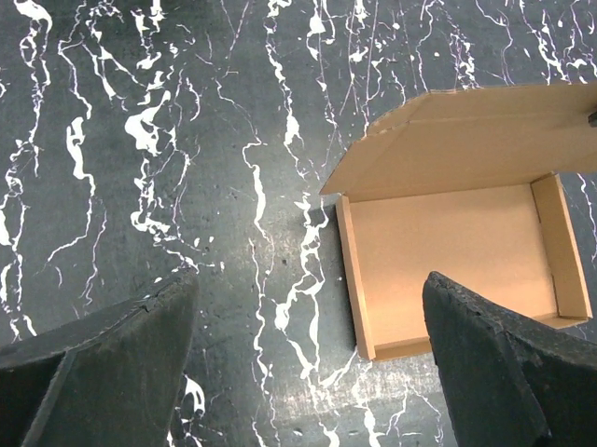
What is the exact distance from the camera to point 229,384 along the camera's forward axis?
31.6cm

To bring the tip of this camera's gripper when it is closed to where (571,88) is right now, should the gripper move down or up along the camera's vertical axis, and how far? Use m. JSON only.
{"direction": "up", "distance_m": 0.081}

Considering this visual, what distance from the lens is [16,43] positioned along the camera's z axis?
1.129 feet

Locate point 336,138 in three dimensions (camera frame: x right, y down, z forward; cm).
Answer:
(3.5, -7.7, 36.4)

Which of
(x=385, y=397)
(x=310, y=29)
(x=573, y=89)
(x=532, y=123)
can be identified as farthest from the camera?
(x=310, y=29)

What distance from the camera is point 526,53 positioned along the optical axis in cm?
40.7

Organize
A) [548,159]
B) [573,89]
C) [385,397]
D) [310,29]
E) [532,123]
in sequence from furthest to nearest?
[310,29] → [385,397] → [548,159] → [532,123] → [573,89]

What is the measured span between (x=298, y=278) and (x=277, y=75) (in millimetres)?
184

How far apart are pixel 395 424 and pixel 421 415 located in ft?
0.078

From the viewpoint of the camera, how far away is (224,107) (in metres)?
0.356

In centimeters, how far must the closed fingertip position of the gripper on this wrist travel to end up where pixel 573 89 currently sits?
15.1

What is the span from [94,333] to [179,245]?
251 mm

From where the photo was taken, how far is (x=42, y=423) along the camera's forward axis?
0.065 meters

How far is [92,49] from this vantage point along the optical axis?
0.351m

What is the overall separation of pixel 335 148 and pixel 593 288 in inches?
11.06

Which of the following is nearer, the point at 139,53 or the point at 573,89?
the point at 573,89

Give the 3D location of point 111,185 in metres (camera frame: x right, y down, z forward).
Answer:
(-0.151, -0.031, 0.333)

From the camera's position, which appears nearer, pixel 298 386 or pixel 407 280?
pixel 298 386

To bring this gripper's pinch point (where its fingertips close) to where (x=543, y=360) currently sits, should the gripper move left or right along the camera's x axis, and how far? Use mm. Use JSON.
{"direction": "right", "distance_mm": 38}

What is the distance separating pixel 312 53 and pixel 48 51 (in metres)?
0.225

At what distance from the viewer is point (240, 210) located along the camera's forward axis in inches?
13.45

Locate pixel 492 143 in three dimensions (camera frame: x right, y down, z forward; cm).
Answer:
(12.0, -4.9, 24.4)

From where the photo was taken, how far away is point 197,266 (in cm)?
32.9

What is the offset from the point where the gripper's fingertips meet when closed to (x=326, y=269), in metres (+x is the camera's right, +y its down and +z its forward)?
(0.019, 0.020, 0.192)

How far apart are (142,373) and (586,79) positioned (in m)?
0.501

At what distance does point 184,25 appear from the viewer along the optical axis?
36.5 centimetres
